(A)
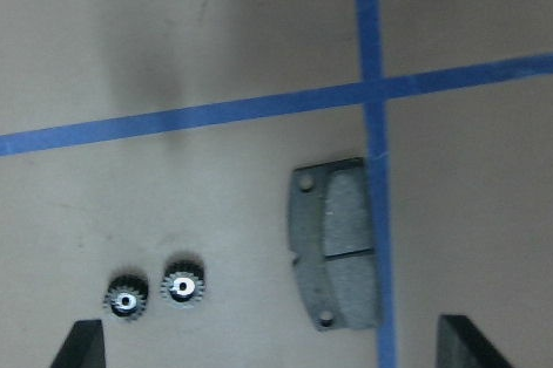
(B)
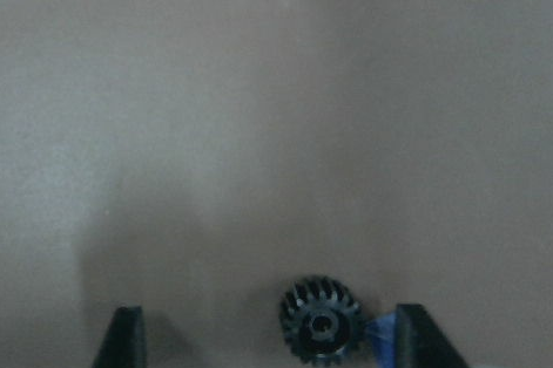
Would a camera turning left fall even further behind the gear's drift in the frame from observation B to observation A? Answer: no
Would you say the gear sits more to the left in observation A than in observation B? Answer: yes
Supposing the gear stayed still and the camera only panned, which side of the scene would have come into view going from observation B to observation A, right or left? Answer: right
